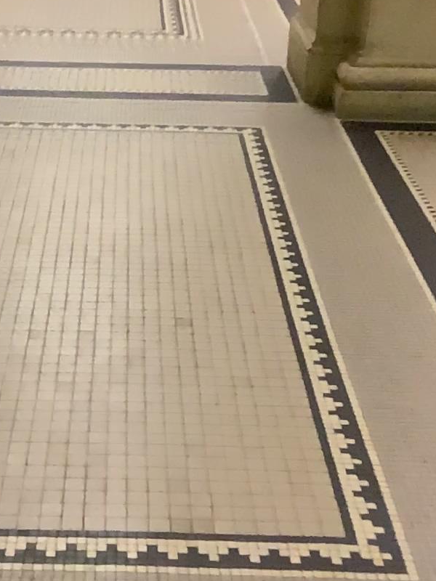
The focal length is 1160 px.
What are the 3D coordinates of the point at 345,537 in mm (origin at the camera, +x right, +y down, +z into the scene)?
(249, 487, 2392)

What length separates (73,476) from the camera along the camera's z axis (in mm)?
2519

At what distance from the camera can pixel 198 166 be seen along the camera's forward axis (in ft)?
14.0

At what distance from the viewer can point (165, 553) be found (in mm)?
2311

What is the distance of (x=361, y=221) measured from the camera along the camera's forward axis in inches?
153

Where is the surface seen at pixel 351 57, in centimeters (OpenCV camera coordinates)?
(57, -99, 494)

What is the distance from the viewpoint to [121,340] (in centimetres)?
307

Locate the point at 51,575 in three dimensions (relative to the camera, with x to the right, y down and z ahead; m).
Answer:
(-0.32, 0.54, 2.24)

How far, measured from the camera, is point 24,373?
2.89 m

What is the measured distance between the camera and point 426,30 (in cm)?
489

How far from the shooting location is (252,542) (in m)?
2.36

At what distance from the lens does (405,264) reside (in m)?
3.60
